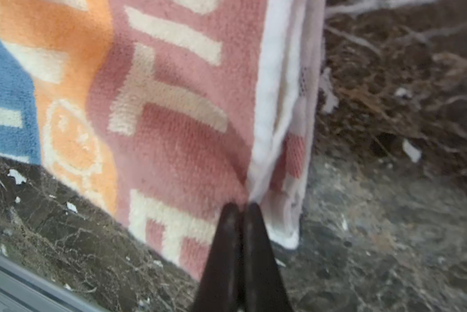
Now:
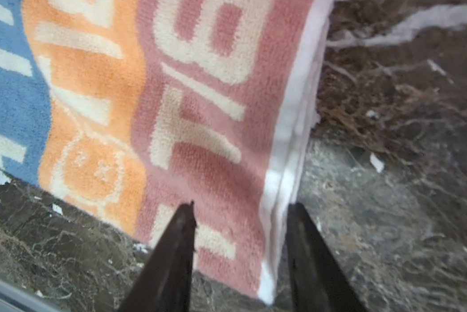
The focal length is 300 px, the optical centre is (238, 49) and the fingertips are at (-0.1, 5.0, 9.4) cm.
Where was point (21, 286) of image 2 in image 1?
[51, 280]
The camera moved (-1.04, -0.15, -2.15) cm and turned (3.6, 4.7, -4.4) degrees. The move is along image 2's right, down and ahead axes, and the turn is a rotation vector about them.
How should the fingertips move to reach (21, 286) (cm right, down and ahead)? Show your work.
Same point in image 1: (51, 280)
Lens distortion: small
Corrected for the turn = (51, 280) rotated by (-3.6, -4.7, 4.4) degrees = (-17, 309)
Shift in x = -17 - 21 = -38 px
Pixels from centre = -17 - 238 = -255 px
Depth = (focal length * move right - pixels from centre * move ahead) / shift = (300 * (-1.04) - (-255) * (-2.15)) / (-38) = (-312 - 548.25) / (-38) = -860.25 / (-38) = 22.6 cm
Right of the camera ~ -16.5 cm
Down from the camera ~ 16.8 cm
Offset = (right, down, depth) - fingertips = (-16.5, 16.8, 22.6) - (-0.1, 5.0, 9.4) = (-16.4, 11.8, 13.2) cm
Between the fingers? no
